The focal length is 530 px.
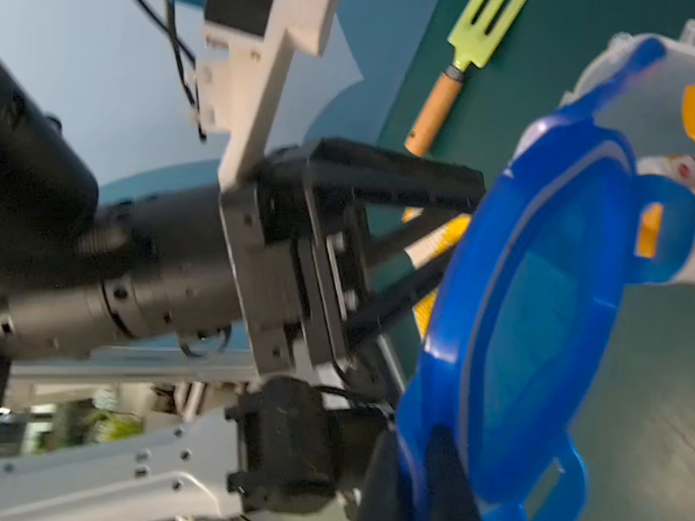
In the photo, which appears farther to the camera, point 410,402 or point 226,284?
point 226,284

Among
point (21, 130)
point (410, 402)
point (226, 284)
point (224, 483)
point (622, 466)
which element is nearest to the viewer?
point (410, 402)

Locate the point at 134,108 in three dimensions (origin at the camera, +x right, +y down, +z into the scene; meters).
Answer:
(-0.227, -0.157, 0.584)

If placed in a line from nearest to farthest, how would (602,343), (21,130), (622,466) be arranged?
1. (602,343)
2. (21,130)
3. (622,466)

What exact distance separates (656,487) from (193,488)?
31.7 centimetres

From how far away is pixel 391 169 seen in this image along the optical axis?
0.21m

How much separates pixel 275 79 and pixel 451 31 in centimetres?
38.2

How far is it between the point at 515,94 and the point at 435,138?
11.2 centimetres

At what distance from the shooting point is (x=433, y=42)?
546mm

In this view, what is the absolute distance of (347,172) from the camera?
203 millimetres

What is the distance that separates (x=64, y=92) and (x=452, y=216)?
1.634 ft

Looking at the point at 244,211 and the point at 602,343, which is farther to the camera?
the point at 244,211

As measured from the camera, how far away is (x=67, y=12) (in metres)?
0.51

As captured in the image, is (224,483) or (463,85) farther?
(463,85)

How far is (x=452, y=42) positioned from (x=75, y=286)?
402 mm

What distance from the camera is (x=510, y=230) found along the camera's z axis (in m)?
0.09

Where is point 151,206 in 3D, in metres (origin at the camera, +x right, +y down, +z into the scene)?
(-0.077, -0.022, 0.220)

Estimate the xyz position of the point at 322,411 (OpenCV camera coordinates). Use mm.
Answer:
(-17, 114, 480)

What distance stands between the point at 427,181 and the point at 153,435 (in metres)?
0.34

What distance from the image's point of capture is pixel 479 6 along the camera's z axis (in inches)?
18.52

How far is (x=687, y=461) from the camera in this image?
0.28m

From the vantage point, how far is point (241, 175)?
0.20m

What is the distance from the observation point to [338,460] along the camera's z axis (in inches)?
18.63
